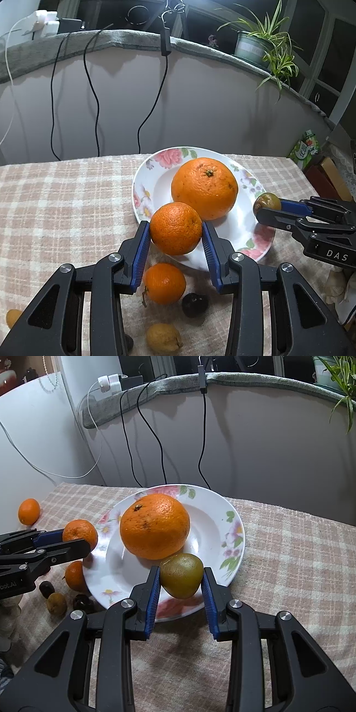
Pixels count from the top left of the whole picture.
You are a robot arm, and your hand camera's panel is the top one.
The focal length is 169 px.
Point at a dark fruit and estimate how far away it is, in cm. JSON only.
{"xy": [195, 304], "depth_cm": 11.3}
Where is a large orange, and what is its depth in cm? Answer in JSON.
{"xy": [204, 188], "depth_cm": 15.7}
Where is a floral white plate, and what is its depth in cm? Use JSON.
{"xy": [237, 235], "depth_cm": 18.3}
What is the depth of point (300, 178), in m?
0.346
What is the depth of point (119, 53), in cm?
25.7
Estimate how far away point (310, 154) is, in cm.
60.2
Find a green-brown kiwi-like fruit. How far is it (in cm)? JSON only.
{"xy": [267, 202], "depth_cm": 15.8}
